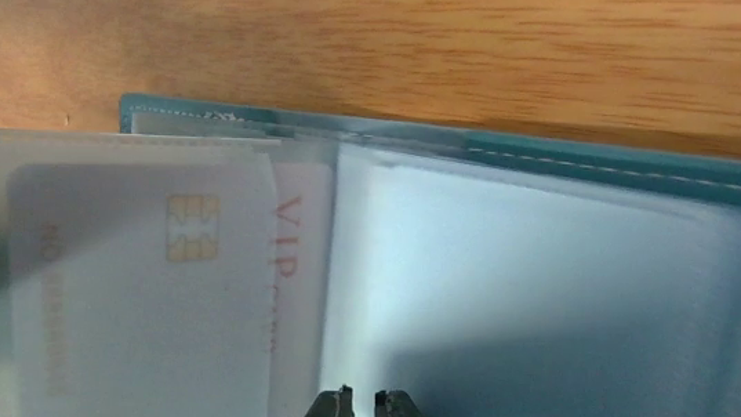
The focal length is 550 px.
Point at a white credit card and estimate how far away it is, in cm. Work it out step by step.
Location: (145, 263)
Edge pixels: (16, 366), (269, 357)
Apparent size = sqrt((269 - 16)^2 + (366 - 357)^2) = 253 px
Physical size: about 4.0 cm
Distance = focal length * physical size / apparent size = 550 * 4.0 / 253 = 8.7 cm
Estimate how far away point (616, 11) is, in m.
0.07
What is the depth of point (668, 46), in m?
0.07
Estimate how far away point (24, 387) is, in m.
0.07
